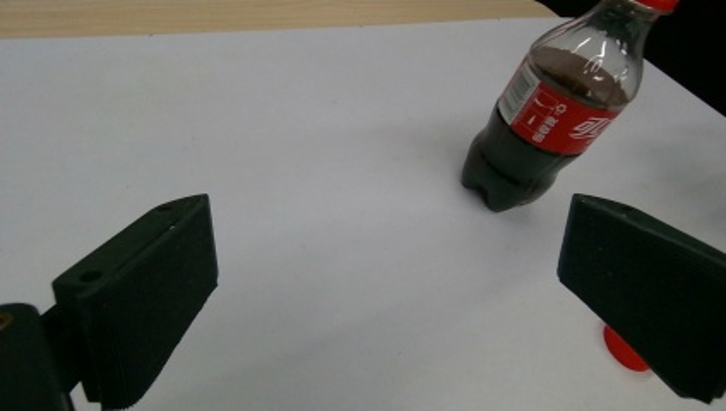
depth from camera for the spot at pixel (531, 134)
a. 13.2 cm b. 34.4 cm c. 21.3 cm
c.
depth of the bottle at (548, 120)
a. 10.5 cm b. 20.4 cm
b.
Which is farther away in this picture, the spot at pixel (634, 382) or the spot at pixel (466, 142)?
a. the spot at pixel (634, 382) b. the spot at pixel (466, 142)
b.
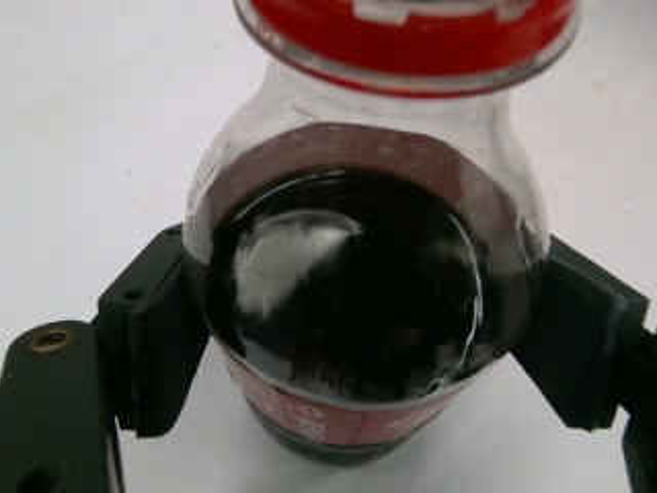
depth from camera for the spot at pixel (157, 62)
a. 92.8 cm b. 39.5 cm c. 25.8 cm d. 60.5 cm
c.
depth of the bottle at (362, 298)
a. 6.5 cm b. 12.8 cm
a.
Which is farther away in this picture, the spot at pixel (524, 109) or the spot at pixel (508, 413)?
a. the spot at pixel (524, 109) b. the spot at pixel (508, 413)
a.
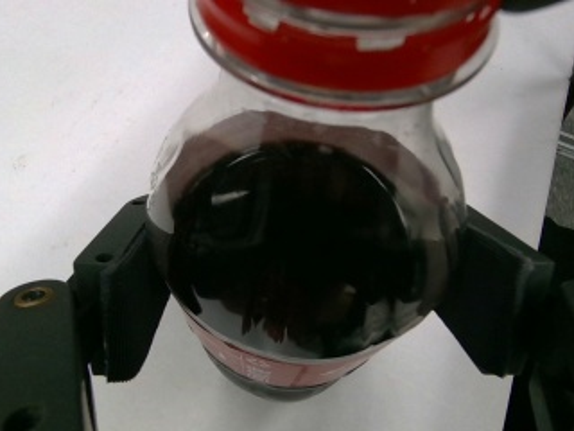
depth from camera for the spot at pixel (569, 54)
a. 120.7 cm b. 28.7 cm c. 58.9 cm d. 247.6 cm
b.
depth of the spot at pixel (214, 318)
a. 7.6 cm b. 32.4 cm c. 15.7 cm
a.
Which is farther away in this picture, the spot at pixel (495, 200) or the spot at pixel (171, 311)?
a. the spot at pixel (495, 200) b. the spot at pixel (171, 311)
a.
